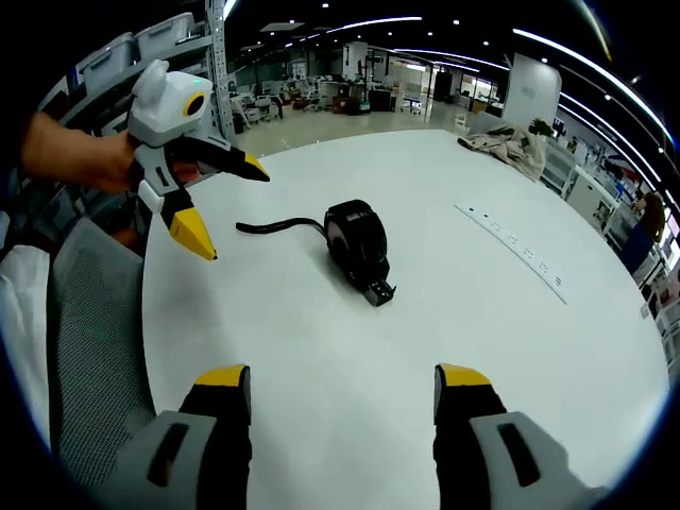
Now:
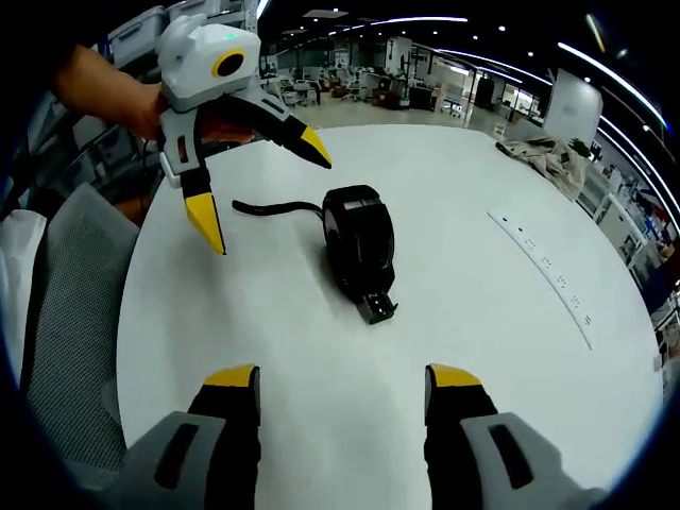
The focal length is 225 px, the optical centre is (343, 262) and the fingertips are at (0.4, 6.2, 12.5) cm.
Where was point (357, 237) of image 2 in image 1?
[360, 240]
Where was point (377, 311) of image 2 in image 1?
[380, 295]
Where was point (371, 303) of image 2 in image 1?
[374, 289]
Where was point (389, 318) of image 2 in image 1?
[390, 299]
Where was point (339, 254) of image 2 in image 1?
[343, 256]
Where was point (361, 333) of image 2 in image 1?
[371, 314]
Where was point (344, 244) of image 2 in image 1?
[350, 247]
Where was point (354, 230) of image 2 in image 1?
[356, 235]
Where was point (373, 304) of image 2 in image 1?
[376, 290]
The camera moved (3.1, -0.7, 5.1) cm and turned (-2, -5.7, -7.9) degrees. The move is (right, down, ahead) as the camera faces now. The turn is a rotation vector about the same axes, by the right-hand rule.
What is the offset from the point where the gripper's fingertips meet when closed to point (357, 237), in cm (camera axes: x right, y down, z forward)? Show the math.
In image 1: (360, 240)
Lens distortion: small
With the camera's turn undone = (360, 240) rotated by (2, 5.7, 7.9) degrees = (386, 236)
Shift in x = 386 - 357 = 29 px
Pixels from centre = 386 - 343 = 43 px
Depth = (focal length · move right - pixels from centre · move ahead) / shift = (225 · 3.1 - 43 · 5.1) / 29 = (697.5 - 219.3) / 29 = 478.2 / 29 = 16.5 cm
Right of the camera = (x - centre x) · depth / focal length = (357 - 343) · 16.5 / 225 = 1.0 cm
Down from the camera = (y - centre y) · depth / focal length = (237 - 262) · 16.5 / 225 = -1.8 cm
From the fingertips = (right, down, depth) - fingertips = (1.0, -1.8, 16.5) - (0.4, 6.2, 12.5) = (0.6, -8.0, 4.0) cm
Between the fingers? no
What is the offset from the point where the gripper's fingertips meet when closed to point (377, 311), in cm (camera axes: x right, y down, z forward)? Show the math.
In image 1: (380, 295)
Lens distortion: small
With the camera's turn undone = (380, 295) rotated by (2, 5.7, 7.9) degrees = (399, 294)
Shift in x = 399 - 377 = 22 px
Pixels from centre = 399 - 343 = 56 px
Depth = (focal length · move right - pixels from centre · move ahead) / shift = (225 · 3.1 - 56 · 5.1) / 22 = (697.5 - 285.6) / 22 = 411.9 / 22 = 18.7 cm
Right of the camera = (x - centre x) · depth / focal length = (377 - 343) · 18.7 / 225 = 2.8 cm
Down from the camera = (y - centre y) · depth / focal length = (311 - 262) · 18.7 / 225 = 4.1 cm
From the fingertips = (right, down, depth) - fingertips = (2.8, 4.1, 18.7) - (0.4, 6.2, 12.5) = (2.4, -2.1, 6.2) cm
Between the fingers? no
